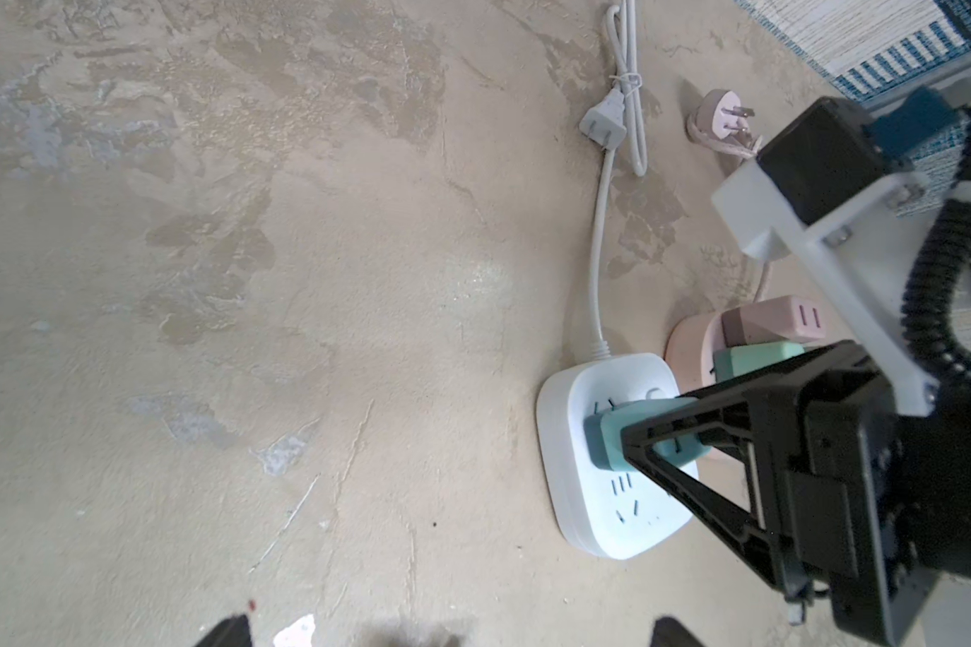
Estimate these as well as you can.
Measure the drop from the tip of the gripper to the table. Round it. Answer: 5 inches
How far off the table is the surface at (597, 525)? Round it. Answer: 1 inch
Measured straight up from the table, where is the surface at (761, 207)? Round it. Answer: 6 inches
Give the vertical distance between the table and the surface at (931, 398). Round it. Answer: 7 inches
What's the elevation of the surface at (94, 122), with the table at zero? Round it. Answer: 0 inches
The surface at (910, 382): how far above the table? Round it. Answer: 6 inches
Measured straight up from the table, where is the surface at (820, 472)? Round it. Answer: 6 inches
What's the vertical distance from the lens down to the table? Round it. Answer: 9 inches
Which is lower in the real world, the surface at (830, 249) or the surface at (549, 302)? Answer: The surface at (549, 302)
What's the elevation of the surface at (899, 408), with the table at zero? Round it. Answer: 6 inches
